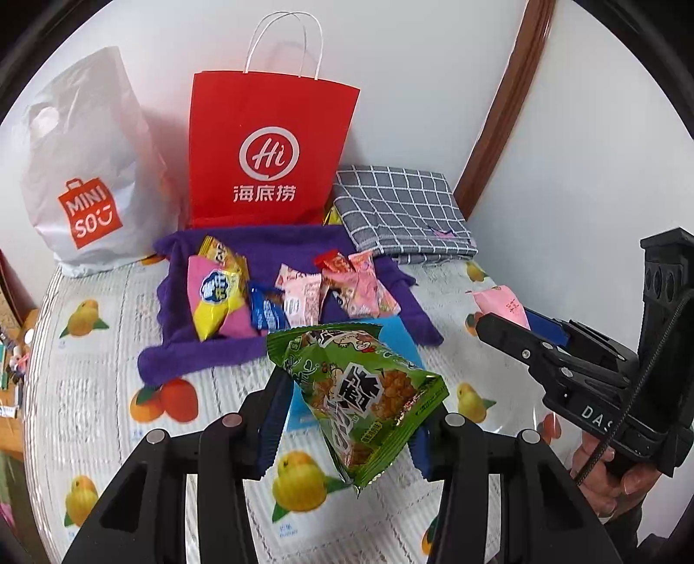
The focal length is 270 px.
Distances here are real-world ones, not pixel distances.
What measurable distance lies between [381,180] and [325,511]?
0.575 m

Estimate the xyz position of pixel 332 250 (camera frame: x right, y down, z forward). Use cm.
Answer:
(-1.6, -8.3, 42.4)

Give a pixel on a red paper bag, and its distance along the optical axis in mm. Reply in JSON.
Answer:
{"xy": [269, 147], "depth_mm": 311}

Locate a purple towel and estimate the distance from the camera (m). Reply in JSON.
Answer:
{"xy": [282, 256], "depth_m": 0.409}

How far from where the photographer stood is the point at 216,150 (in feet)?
0.926

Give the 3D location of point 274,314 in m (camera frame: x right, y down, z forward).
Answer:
(-0.078, 0.015, 0.298)

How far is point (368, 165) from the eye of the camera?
0.537 metres

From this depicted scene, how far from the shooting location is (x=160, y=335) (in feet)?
0.874

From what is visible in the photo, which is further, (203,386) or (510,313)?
(203,386)

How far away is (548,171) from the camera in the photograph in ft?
1.507

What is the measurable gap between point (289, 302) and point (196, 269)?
121 millimetres

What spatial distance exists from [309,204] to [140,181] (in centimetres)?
26.7

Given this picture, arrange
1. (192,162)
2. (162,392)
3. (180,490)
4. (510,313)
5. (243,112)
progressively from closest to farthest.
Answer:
1. (180,490)
2. (510,313)
3. (162,392)
4. (243,112)
5. (192,162)

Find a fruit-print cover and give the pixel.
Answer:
(87,347)

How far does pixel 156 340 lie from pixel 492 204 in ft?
2.691

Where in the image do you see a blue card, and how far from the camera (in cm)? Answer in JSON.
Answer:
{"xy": [399, 334], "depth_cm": 29.5}

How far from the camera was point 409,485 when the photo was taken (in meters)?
0.230

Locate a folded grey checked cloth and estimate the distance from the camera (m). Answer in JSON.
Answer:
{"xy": [403, 213], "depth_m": 0.512}

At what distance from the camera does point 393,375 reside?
8.2cm

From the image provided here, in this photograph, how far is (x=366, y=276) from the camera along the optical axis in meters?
0.343

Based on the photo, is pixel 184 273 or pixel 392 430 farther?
pixel 184 273

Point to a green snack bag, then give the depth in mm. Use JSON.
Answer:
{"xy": [359, 390], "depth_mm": 88}

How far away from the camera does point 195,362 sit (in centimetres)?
24.6
